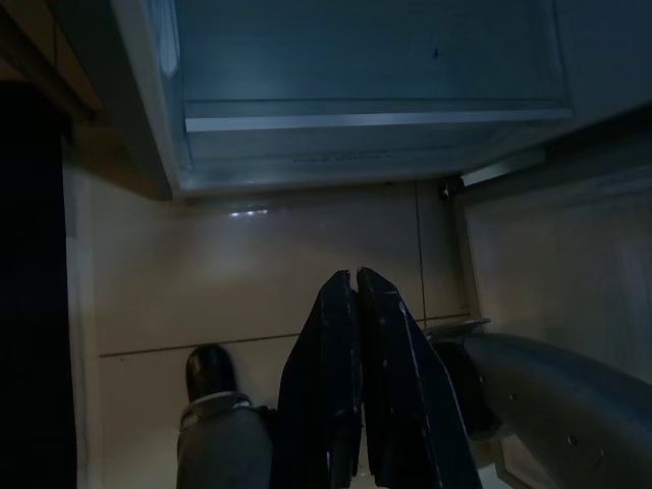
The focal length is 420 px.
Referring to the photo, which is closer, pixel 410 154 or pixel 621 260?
pixel 621 260

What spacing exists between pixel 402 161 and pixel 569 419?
466 mm

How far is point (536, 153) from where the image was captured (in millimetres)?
585

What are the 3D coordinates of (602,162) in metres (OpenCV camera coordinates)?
(0.315, -0.093, 0.480)

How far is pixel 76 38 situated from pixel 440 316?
71.5 cm

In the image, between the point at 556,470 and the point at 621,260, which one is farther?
the point at 621,260

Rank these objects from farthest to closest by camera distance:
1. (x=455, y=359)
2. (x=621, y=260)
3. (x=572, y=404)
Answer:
(x=621, y=260) > (x=455, y=359) > (x=572, y=404)

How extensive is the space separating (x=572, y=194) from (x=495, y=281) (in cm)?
21.9

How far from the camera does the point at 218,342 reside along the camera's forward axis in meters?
0.65

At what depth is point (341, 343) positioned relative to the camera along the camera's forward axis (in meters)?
0.08

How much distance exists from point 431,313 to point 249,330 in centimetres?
34.0

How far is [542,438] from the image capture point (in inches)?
10.04

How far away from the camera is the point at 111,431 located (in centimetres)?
58.9

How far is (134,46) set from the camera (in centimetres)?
19.8

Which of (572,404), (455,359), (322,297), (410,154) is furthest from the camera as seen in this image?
(410,154)

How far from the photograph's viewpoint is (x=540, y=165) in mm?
571

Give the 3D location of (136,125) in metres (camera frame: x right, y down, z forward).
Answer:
(-0.142, -0.084, 0.298)

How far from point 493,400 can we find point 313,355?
0.862 ft

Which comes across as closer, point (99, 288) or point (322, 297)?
point (322, 297)

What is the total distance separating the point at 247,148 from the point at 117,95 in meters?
0.25

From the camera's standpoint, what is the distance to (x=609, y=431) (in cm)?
21.5

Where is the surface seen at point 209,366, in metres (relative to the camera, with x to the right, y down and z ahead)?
(-0.186, 0.187, 0.622)

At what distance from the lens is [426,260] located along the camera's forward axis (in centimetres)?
78.4
